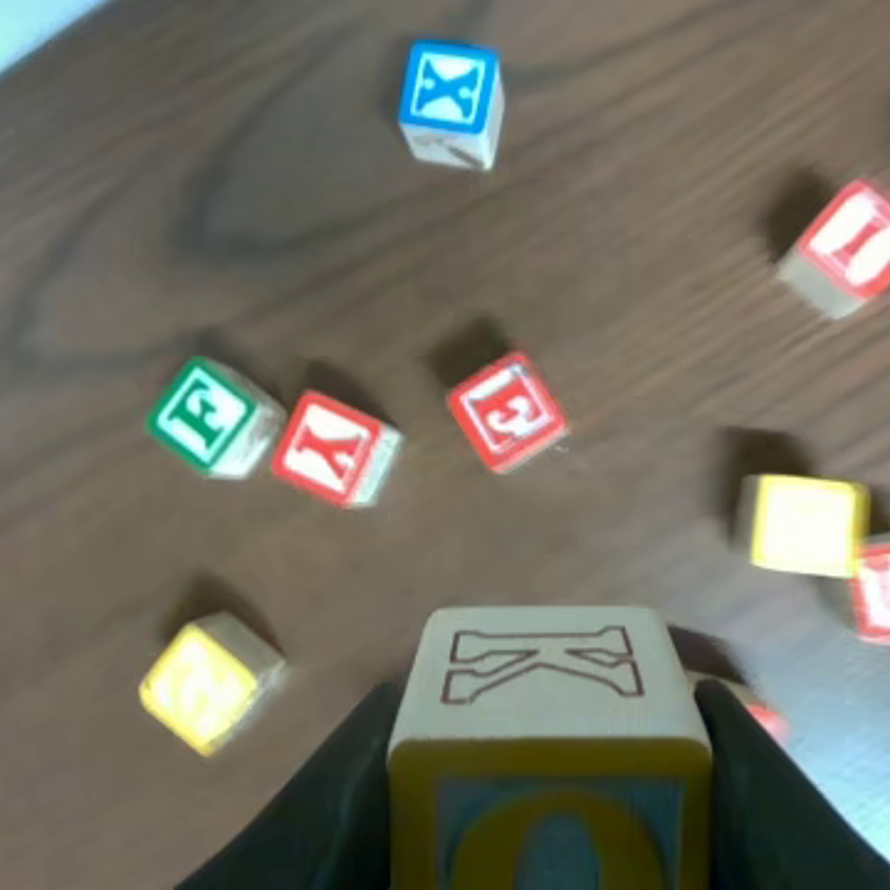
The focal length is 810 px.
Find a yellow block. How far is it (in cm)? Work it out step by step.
Position in the image: (807, 510)
Opposite edges: (751, 519), (861, 532)
Apparent span = sqrt((861 - 751)^2 + (532 - 519)^2) = 111 px
True span: about 3.6 cm
Depth = focal length * true span / apparent span = 810 * 3.6 / 111 = 26.3 cm
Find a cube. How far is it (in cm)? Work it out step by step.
Position in the image: (213, 419)
Opposite edges: (186, 462), (247, 380)
Apparent span = sqrt((247 - 186)^2 + (462 - 380)^2) = 102 px
True span: about 3.5 cm
Depth = focal length * true span / apparent span = 810 * 3.5 / 102 = 27.8 cm
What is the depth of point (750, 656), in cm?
29.1
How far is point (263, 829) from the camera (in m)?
0.062
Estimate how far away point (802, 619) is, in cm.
29.1
